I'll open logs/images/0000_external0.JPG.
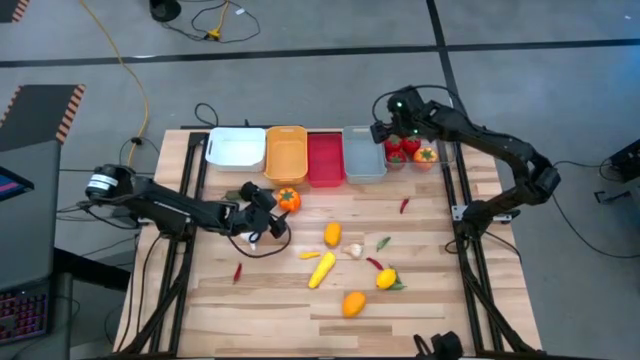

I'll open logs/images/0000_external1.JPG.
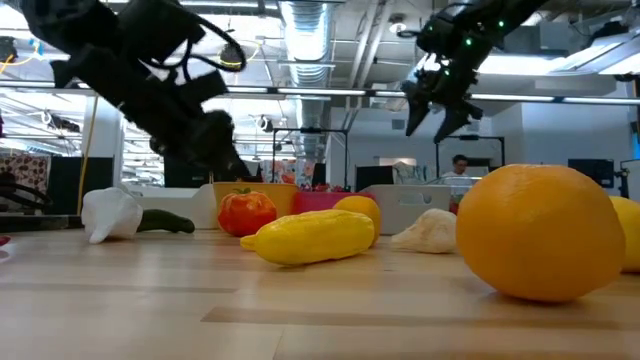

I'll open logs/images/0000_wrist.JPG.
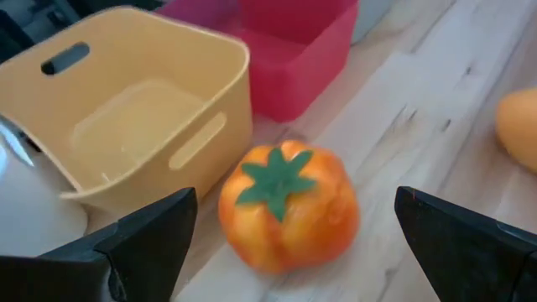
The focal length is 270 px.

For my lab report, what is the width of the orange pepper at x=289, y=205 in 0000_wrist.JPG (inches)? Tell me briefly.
2.9 inches, roughly.

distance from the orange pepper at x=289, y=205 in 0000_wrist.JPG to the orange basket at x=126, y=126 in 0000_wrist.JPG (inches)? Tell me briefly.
approx 8.6 inches

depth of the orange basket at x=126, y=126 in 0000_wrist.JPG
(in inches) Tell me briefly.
Close to 10.8 inches.

